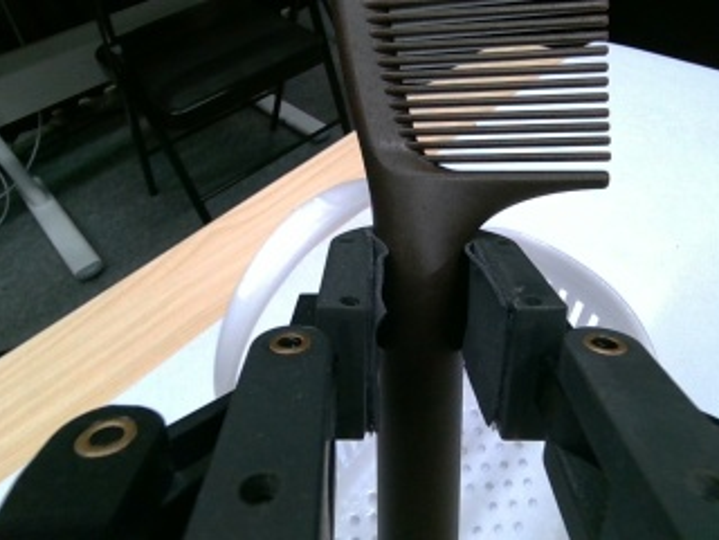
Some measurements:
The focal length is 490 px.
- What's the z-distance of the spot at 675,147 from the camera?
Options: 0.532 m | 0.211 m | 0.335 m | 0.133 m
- 0.335 m
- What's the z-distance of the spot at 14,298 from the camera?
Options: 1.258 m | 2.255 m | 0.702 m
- 1.258 m
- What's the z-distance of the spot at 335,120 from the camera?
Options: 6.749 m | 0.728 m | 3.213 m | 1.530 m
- 1.530 m
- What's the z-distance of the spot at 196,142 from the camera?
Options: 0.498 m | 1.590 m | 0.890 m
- 1.590 m
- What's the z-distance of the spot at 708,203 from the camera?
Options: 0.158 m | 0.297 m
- 0.297 m
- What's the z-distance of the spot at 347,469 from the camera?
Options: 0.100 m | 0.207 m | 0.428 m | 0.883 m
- 0.207 m
